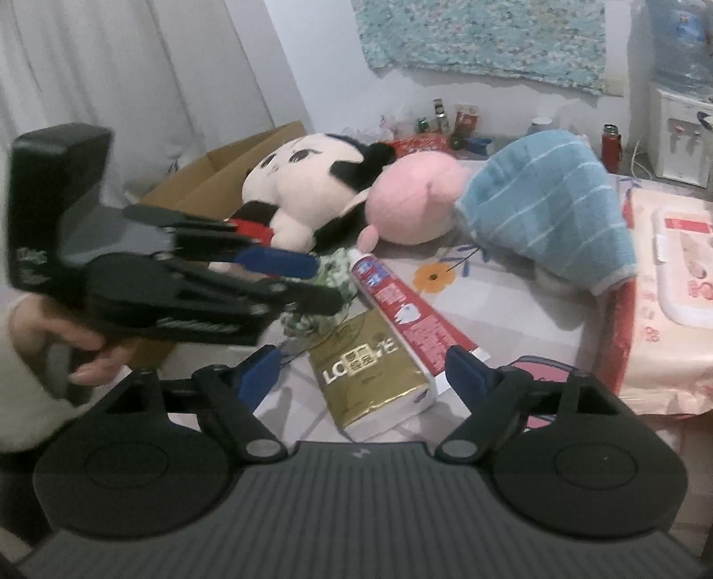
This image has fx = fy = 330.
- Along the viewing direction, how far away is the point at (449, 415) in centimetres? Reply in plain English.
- Roughly 18.4 centimetres from the viewpoint.
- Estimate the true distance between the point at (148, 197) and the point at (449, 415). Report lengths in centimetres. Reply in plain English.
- I get 58.9 centimetres.
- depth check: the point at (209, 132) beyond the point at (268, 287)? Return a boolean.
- True
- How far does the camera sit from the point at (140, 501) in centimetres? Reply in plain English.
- Maybe 4.1 centimetres.
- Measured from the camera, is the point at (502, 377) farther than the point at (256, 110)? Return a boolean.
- False
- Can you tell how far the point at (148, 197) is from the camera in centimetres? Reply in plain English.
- 50.1 centimetres.
